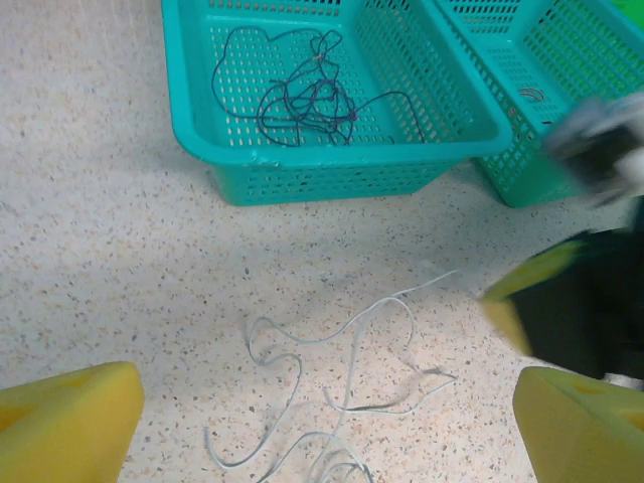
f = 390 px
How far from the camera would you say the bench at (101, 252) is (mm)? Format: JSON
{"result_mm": 301}
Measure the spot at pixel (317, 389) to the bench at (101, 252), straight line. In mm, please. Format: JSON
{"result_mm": 195}
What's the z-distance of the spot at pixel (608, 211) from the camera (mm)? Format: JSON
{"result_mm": 455}
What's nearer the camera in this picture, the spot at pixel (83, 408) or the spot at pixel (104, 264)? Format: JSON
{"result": "spot at pixel (83, 408)"}
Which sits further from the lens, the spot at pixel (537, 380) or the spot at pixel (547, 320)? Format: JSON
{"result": "spot at pixel (547, 320)"}
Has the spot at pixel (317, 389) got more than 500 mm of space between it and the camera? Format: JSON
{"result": false}
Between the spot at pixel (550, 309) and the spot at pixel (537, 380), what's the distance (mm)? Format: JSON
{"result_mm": 117}
